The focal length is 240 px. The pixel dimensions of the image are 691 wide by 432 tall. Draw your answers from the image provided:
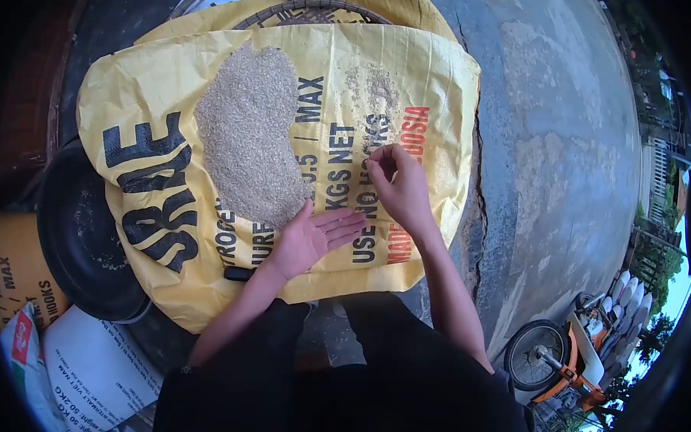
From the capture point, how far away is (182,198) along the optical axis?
0.303m

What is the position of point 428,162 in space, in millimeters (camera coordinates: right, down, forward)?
(152, -99, 406)

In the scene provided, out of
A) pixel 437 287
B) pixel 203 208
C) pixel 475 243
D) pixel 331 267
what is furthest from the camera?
pixel 475 243

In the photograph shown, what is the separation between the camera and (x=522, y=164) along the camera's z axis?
84.0 cm

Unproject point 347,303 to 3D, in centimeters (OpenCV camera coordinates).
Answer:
(0.3, 17.3, 44.7)

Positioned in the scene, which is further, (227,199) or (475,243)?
(475,243)

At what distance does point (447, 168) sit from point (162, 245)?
51.6 centimetres

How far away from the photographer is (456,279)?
0.328 m

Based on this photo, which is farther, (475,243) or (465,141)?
(475,243)

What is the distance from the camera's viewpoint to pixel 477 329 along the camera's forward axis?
0.313m

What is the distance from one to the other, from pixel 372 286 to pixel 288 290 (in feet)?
0.546

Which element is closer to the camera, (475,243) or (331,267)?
(331,267)

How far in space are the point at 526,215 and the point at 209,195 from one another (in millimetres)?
1288

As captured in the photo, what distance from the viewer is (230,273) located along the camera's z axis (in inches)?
16.40

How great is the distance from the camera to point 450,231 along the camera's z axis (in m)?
0.453

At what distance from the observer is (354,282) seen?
44.4 centimetres

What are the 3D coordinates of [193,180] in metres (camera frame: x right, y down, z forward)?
(-0.253, -0.061, 0.331)

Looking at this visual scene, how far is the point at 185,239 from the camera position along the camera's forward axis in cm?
34.6

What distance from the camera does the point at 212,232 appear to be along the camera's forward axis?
39.1cm

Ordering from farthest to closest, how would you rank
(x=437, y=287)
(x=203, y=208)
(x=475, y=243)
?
(x=475, y=243)
(x=203, y=208)
(x=437, y=287)

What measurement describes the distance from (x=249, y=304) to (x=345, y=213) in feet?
0.759

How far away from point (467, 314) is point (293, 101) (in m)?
0.436

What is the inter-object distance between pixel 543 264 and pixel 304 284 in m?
1.510
